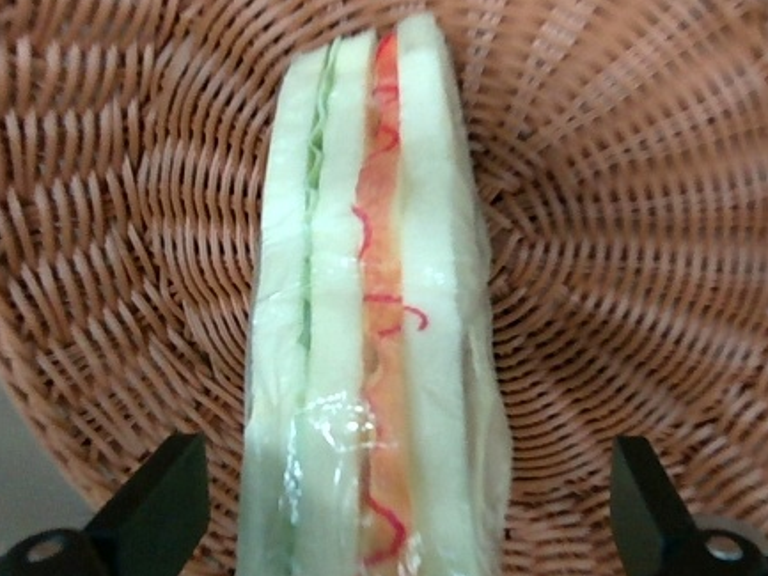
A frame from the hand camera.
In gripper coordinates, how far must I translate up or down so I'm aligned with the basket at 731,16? Up: 10.5 centimeters
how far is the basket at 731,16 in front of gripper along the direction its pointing Approximately 4.7 centimeters
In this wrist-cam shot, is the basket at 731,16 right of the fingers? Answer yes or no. Yes
